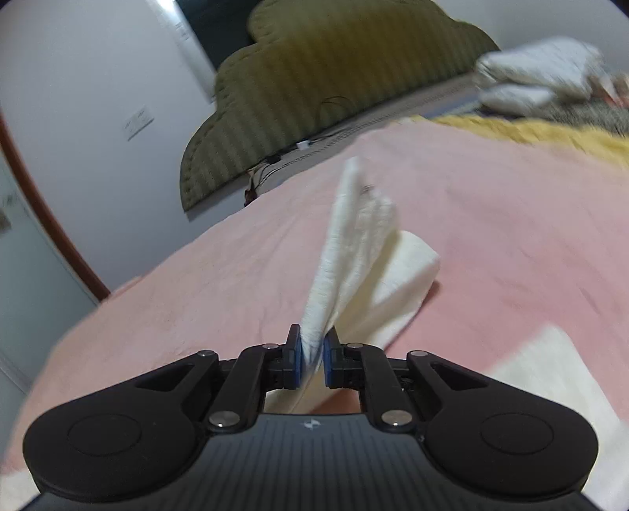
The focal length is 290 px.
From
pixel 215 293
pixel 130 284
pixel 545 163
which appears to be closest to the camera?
pixel 545 163

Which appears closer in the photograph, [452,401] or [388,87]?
[452,401]

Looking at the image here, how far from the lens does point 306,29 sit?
1119 millimetres

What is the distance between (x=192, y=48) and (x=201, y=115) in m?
0.390

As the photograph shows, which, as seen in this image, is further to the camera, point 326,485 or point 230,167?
point 230,167

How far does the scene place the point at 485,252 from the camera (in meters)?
0.230

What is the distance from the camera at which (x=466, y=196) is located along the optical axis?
0.305m

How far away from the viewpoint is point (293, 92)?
1.255 metres

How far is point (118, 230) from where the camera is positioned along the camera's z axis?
1.396 m

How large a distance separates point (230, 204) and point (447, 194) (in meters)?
1.298

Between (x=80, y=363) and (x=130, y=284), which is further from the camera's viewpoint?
(x=130, y=284)

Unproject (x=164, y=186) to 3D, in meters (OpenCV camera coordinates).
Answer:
(-0.774, -0.417, 1.352)

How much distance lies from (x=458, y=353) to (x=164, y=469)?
185 mm

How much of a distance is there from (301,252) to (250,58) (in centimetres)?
126.1

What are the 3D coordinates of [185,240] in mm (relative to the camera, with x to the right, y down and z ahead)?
(-696, -144, 1503)

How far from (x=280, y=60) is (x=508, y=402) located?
60.36 inches

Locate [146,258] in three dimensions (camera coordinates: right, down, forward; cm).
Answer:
(-96.1, -4.5, 150.6)

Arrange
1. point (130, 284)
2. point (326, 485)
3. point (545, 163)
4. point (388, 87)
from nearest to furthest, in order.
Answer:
point (326, 485), point (545, 163), point (130, 284), point (388, 87)

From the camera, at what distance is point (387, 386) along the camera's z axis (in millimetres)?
70

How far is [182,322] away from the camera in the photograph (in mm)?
402

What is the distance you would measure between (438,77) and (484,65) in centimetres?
100.0

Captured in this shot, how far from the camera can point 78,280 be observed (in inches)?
52.36

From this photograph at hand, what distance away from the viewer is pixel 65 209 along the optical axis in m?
1.256
